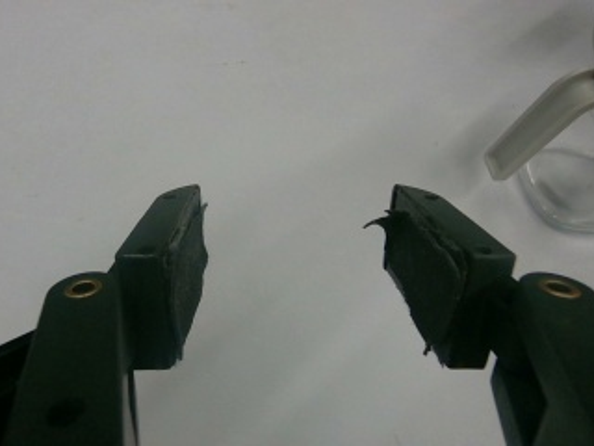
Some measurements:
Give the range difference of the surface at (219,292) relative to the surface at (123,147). -3.4 centimeters
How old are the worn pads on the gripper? I can't tell how old the pads are from a photo.
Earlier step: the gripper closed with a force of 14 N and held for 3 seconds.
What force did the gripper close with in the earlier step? The gripper closed with a force of 14 N.
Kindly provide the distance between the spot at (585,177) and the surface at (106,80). 34.8 centimeters
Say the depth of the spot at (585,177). 30.5 centimeters
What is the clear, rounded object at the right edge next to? It is next to a grey, bent bar-like piece.
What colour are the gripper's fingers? Very dark, nearly black
